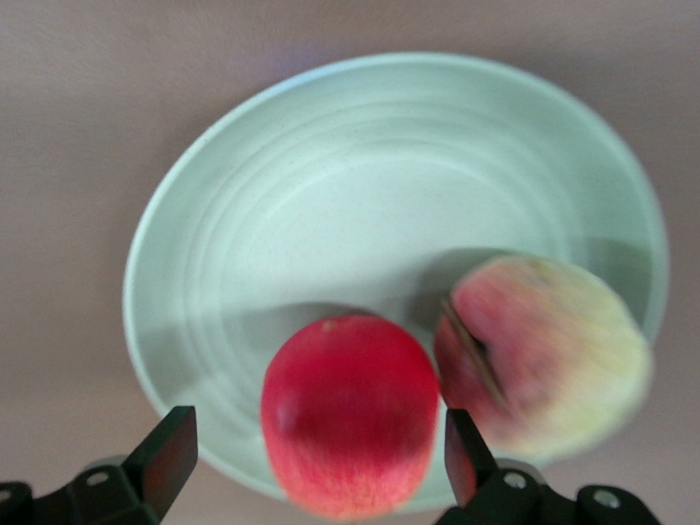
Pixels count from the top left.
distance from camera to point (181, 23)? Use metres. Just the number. 0.153
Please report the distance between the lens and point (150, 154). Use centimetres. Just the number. 17.2
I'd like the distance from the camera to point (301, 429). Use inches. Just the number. 5.9
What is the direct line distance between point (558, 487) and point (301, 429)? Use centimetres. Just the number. 20.9
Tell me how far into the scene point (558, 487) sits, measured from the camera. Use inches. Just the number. 10.6
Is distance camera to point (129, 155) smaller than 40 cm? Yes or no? Yes.
